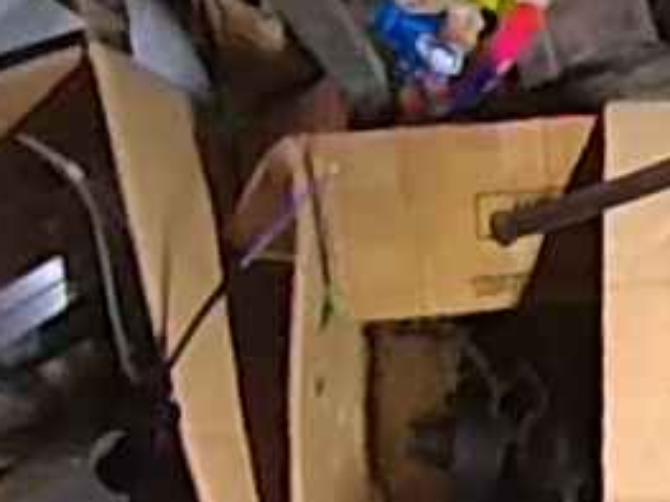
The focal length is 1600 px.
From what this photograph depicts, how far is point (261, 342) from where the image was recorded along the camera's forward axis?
3.785 feet

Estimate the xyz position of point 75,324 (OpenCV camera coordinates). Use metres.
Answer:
(-0.192, 0.056, 1.239)

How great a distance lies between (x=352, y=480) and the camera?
4.124 feet

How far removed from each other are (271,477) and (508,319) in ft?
0.705

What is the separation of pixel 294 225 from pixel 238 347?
0.358 ft

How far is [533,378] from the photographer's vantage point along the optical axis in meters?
1.215

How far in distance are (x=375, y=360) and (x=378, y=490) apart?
0.110 meters

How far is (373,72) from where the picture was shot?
1175mm

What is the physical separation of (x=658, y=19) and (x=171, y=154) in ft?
1.214

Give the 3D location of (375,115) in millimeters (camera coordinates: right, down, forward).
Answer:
(31, -101, 1214)

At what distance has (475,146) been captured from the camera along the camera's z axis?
1.090m

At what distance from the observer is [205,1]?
1357mm

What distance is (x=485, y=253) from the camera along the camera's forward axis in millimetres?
1119

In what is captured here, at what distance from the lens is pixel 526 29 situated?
1175 millimetres

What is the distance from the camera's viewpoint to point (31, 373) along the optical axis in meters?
1.256

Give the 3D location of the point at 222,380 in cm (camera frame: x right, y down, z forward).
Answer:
(-7.5, 8.9, 111.0)
